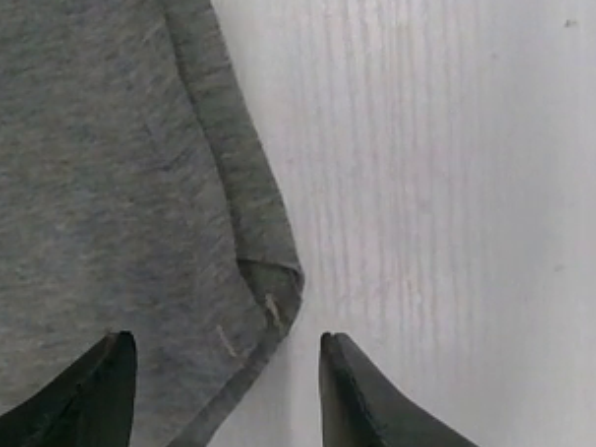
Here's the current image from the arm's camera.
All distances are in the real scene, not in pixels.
Give me the direct distance from the spot at column 516, row 268 to the spot at column 71, row 14. Tell me briefly. Roughly 12.0 centimetres.
Give me the direct distance from the spot at column 107, row 321 to the spot at column 545, row 24. Tell me briefly. Roughly 12.4 centimetres.
Give me the direct distance from the spot at column 528, row 103 to the spot at column 337, row 20. Tell me briefly. Roughly 4.9 centimetres.
